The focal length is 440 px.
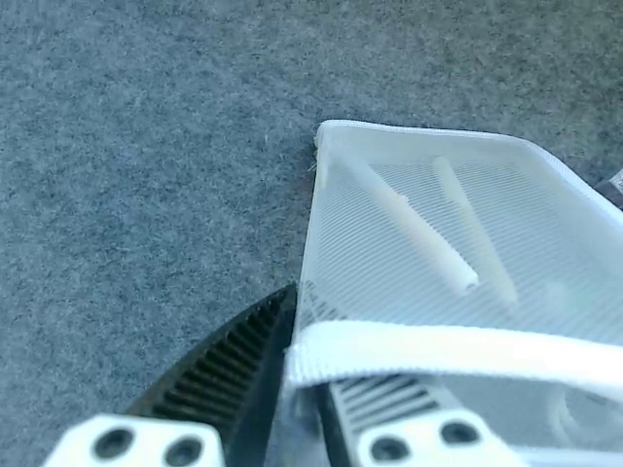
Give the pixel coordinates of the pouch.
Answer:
(409,253)

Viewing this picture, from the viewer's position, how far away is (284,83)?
288 mm

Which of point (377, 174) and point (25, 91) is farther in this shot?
point (25, 91)

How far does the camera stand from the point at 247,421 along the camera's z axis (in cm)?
8.6

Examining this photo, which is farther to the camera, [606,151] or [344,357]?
[606,151]

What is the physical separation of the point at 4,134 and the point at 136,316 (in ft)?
0.498

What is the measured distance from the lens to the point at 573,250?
0.235 m

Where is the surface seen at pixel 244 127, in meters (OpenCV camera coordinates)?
(-0.043, -0.067, 0.281)

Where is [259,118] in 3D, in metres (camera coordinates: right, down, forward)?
(-0.033, -0.073, 0.282)

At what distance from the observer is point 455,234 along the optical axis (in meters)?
0.243

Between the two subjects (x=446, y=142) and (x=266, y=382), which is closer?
(x=266, y=382)

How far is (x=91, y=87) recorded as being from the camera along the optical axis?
0.956 feet

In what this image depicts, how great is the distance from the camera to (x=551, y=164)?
25.9 centimetres

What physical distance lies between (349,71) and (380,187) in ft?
0.284

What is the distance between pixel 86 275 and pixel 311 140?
0.158 m

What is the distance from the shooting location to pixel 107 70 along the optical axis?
29.4 centimetres

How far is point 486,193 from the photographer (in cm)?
25.4

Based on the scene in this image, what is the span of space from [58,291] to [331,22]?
0.241 meters
